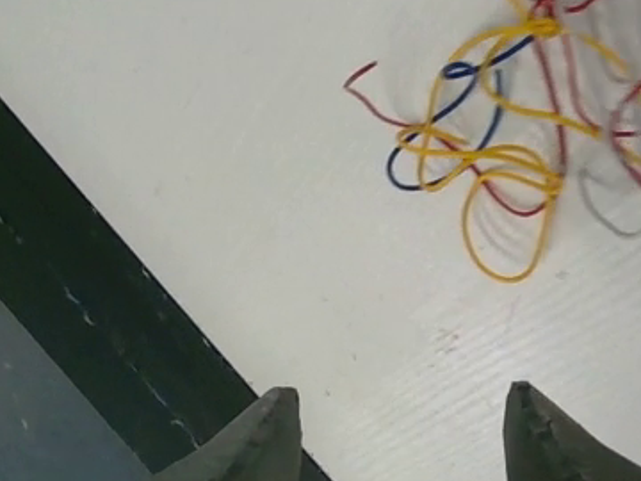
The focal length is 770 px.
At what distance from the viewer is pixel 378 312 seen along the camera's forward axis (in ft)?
0.999

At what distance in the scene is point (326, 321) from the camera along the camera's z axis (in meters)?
0.324

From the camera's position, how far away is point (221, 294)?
35.8cm

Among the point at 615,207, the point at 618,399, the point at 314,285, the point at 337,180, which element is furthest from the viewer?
the point at 314,285

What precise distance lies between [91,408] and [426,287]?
10.90 inches

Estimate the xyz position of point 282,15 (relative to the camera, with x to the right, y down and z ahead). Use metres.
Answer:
(-0.012, -0.077, 0.276)

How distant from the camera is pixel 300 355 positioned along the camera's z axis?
1.126 feet

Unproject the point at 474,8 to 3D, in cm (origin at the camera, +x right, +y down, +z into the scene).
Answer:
(4.7, -6.9, 23.2)

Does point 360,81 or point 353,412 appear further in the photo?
point 353,412

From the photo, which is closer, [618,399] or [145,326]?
[618,399]

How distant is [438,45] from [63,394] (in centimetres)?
35.3

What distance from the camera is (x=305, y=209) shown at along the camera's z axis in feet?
1.003

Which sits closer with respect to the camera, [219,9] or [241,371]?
[219,9]

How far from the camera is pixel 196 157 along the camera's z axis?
0.331 m

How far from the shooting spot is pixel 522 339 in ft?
0.879

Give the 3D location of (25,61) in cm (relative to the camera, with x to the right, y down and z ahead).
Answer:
(-13.2, -8.0, 37.2)

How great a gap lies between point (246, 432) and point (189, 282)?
0.845 ft

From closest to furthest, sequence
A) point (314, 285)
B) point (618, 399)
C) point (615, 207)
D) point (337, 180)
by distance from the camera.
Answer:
point (615, 207)
point (618, 399)
point (337, 180)
point (314, 285)

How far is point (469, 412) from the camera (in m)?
0.297

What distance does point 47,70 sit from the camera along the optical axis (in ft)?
1.202

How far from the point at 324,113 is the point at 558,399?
13.4 centimetres

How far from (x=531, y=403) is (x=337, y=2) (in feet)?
0.570

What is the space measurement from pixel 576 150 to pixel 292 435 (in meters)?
0.140
